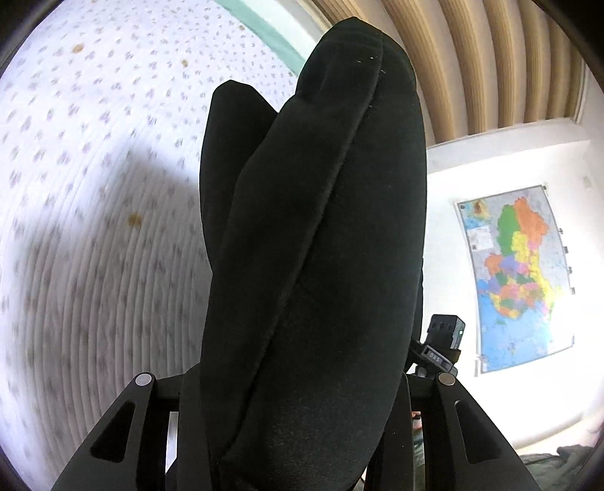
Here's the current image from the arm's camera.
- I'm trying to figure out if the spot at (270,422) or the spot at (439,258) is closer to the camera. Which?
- The spot at (270,422)
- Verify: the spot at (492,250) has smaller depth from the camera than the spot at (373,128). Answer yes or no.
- No
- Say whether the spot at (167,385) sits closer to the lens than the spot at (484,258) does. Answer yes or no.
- Yes
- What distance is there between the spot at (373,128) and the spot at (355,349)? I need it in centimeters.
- About 6.7 centimetres
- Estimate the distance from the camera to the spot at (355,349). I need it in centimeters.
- About 5.8 centimetres
